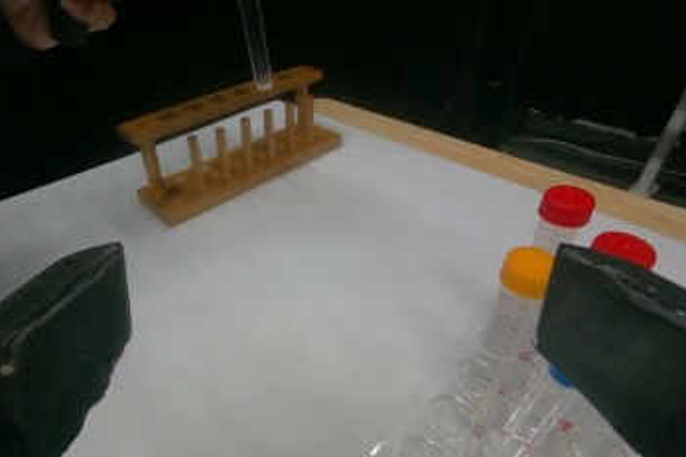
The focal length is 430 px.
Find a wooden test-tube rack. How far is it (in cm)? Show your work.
Pixel: (180, 194)
Edges: (216, 92), (247, 190)
Apparent size = √((247 − 216)² + (190 − 92)²) = 103 px
Real size ≈ 10.6 cm
Depth = focal length × real size / apparent size = 430 × 10.6 / 103 = 44.3 cm
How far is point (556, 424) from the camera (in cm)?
16.9
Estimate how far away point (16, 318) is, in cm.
6.0
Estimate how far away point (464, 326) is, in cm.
29.8
